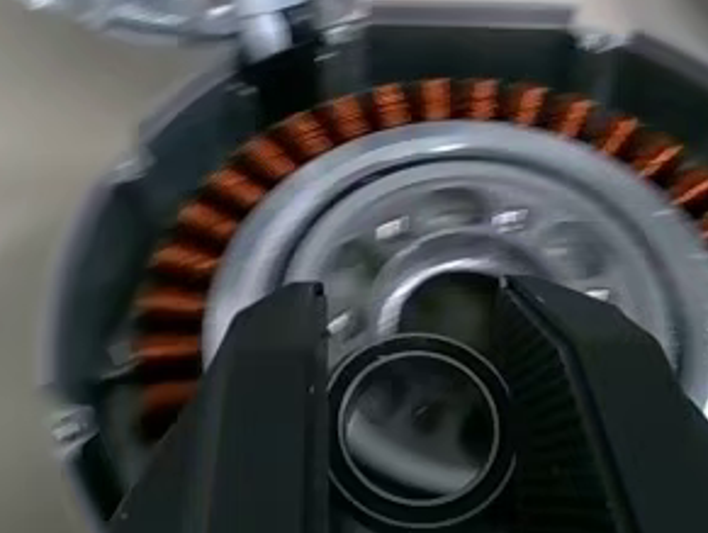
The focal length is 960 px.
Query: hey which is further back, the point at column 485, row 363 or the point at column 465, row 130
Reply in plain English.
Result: Comparing the point at column 485, row 363 with the point at column 465, row 130, the object at greater depth is the point at column 465, row 130.
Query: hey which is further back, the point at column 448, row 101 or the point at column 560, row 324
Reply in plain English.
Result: Comparing the point at column 448, row 101 with the point at column 560, row 324, the object at greater depth is the point at column 448, row 101.
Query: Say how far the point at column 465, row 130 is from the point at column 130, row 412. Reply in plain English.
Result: The Euclidean distance from the point at column 465, row 130 to the point at column 130, row 412 measures 5.3 cm.
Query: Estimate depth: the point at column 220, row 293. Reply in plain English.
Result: The distance from the camera to the point at column 220, row 293 comes out to 10.8 cm.
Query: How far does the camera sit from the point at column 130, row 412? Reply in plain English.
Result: The point at column 130, row 412 lies at roughly 10.0 cm from the camera.
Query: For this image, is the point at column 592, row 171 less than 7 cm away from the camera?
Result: Nope.
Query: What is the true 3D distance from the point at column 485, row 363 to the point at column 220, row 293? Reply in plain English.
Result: The vector from the point at column 485, row 363 to the point at column 220, row 293 has a length of 3.0 cm.
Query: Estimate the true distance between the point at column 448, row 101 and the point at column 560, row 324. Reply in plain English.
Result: As the crow flies, the point at column 448, row 101 to the point at column 560, row 324 is 5.0 cm.
